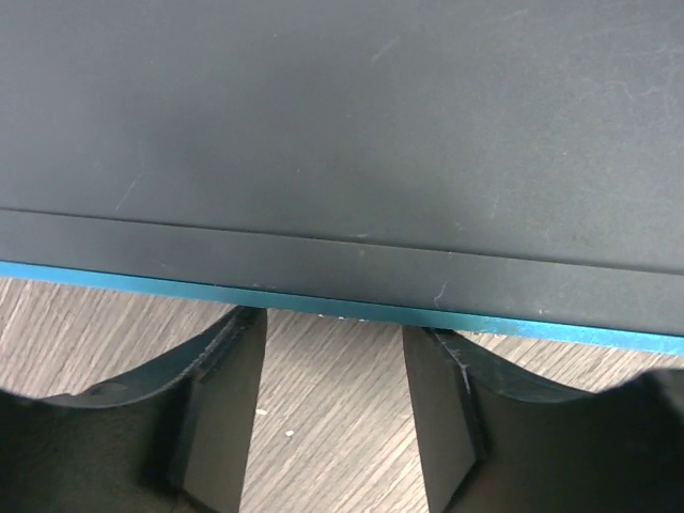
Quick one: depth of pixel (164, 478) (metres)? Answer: ~0.065 m
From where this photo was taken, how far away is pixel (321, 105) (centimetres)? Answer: ~10.1 cm
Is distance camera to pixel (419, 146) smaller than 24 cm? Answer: Yes
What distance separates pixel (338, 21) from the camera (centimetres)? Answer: ~9.7 cm
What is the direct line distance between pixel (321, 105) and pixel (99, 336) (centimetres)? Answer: ~13.8 cm
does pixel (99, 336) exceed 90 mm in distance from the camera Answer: Yes
